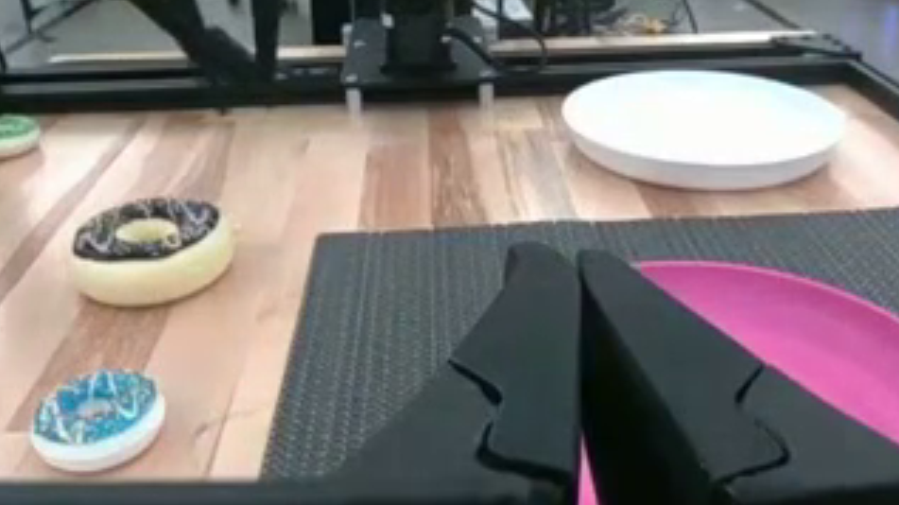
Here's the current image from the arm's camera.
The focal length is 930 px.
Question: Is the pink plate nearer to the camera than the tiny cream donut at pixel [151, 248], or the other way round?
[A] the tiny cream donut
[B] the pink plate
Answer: B

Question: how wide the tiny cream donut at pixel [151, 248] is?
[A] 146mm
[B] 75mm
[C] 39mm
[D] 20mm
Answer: B

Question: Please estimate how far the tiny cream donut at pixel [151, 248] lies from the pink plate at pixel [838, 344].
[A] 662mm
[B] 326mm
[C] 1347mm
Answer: B

